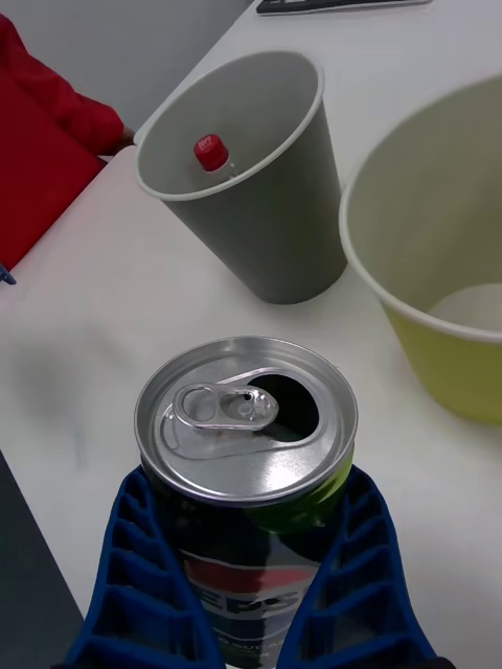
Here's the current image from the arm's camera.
width (the red cap) (millimeters)	31
